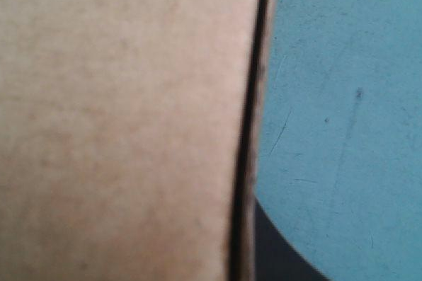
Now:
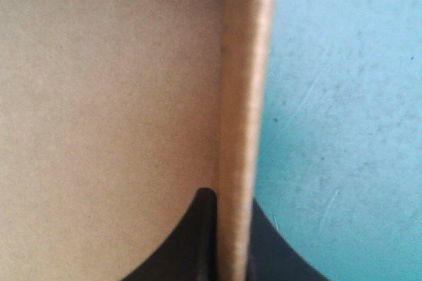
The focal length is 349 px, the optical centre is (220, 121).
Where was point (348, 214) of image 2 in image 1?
[295, 70]
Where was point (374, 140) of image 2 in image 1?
[305, 28]
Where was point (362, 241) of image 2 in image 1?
[304, 87]
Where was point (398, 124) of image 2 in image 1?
[317, 20]
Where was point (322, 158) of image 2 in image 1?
[277, 38]
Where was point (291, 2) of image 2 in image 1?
out of view
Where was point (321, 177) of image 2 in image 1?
[278, 49]
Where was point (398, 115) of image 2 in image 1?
[316, 15]
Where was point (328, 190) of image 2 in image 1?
[282, 56]
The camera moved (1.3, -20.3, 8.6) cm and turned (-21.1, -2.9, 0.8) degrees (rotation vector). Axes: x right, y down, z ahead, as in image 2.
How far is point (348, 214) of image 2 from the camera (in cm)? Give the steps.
In image 1: (295, 70)
Lens distortion: small
With the camera's turn undone = (295, 70) rotated by (21.1, 2.9, -0.8) degrees = (324, -79)
Shift in y = -79 - 214 = -293 px
Pixels from centre = -79 - 121 = -200 px
Depth = (focal length * move down - pixels from centre * move ahead) / shift = (349 * (-20.3) - (-200) * 8.6) / (-293) = (-7084.7 - (-1720)) / (-293) = -5364.7 / (-293) = 18.3 cm
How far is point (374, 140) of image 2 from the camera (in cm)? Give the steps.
In image 1: (305, 28)
Lens distortion: small
With the camera's turn undone = (305, 28) rotated by (21.1, 2.9, -0.8) degrees = (340, -138)
Shift in y = -138 - 140 = -278 px
Pixels from centre = -138 - 121 = -259 px
Depth = (focal length * move down - pixels from centre * move ahead) / shift = (349 * (-20.3) - (-259) * 8.6) / (-278) = (-7084.7 - (-2227.4)) / (-278) = -4857.3 / (-278) = 17.5 cm
